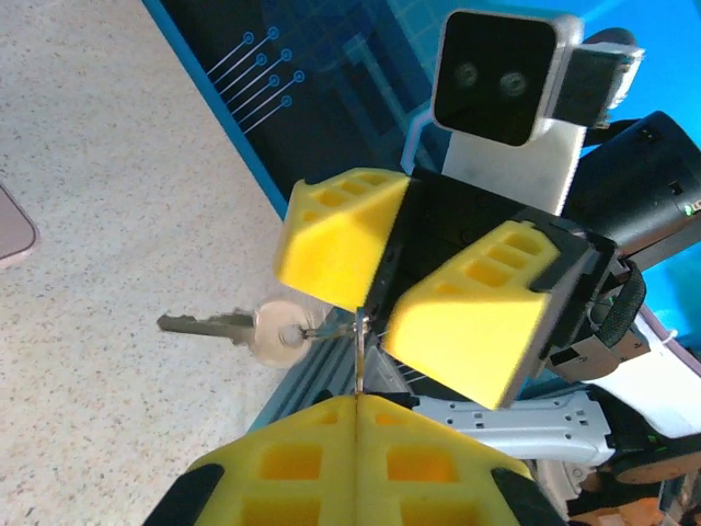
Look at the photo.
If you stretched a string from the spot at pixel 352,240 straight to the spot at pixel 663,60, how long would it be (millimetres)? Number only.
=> 592
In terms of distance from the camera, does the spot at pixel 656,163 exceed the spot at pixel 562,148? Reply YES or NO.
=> YES
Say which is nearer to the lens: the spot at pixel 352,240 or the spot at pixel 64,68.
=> spot at pixel 352,240
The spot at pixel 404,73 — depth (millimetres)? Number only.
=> 617
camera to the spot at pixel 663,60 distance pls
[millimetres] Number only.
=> 521
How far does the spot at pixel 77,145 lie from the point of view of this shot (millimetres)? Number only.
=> 425
